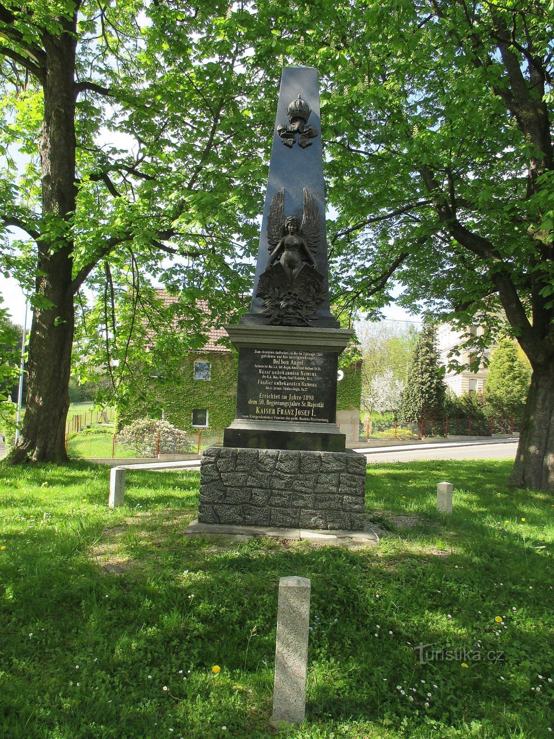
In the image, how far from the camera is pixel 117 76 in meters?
11.8

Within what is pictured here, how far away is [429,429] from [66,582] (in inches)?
1185

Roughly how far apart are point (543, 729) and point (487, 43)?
11.1 m

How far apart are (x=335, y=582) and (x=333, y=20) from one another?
9965 millimetres

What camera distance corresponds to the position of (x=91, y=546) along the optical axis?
16.0 feet

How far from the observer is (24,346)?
13.2m

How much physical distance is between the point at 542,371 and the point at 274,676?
921cm

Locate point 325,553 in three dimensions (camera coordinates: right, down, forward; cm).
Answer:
(46, 177, 465)

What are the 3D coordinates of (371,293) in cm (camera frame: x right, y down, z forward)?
(252, -202, 1291)

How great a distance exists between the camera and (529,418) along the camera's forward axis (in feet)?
33.0

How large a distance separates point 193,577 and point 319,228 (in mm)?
4560

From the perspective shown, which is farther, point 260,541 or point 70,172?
point 70,172

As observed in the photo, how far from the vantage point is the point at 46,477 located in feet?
28.1

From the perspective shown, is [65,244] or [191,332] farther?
[191,332]

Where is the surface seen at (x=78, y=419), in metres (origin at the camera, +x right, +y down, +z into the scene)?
(-9.21, 2.30, 22.44)

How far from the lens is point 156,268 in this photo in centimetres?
1211

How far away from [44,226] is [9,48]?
4476 mm

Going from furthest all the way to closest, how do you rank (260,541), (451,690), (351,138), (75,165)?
(75,165)
(351,138)
(260,541)
(451,690)

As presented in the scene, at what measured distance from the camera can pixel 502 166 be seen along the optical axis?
10.7 metres

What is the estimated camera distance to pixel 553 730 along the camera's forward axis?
9.01 ft

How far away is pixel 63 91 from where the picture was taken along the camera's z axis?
405 inches

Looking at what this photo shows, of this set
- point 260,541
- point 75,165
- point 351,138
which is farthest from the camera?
point 75,165

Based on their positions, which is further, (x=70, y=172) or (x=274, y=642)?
(x=70, y=172)
